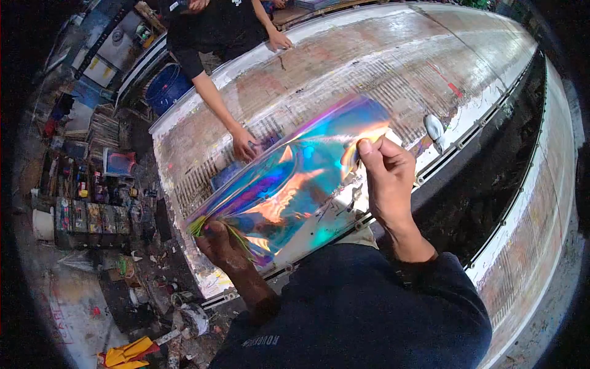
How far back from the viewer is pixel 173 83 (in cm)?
107.3

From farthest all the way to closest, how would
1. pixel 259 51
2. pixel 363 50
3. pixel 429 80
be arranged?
pixel 259 51 → pixel 363 50 → pixel 429 80

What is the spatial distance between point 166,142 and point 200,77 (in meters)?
0.552

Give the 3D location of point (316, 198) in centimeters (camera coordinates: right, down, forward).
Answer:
(2.0, 1.2, 24.7)

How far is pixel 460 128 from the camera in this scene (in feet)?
2.100

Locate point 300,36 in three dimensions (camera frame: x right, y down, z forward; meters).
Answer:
(-0.007, -0.935, 0.870)

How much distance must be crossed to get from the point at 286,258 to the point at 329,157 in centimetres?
55.4

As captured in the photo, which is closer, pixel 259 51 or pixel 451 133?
pixel 451 133

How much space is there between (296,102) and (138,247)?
2.374 m

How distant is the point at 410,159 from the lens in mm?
204

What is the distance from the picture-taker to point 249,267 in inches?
12.30

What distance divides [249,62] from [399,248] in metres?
1.162

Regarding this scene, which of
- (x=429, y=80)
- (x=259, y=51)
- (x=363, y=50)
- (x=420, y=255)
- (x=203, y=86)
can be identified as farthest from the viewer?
(x=259, y=51)

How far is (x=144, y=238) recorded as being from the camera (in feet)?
5.354

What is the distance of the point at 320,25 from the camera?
2.831ft

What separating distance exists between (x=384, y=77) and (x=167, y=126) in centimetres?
129.8

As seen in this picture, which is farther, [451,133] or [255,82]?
[255,82]

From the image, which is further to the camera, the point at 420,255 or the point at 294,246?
the point at 294,246

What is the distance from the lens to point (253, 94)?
861mm

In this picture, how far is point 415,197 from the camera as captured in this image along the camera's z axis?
1.278 m

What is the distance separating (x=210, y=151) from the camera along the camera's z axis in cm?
85.3

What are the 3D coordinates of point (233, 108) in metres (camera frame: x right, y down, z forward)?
(-0.355, -0.422, 0.879)

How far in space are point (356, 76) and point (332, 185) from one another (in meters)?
0.792
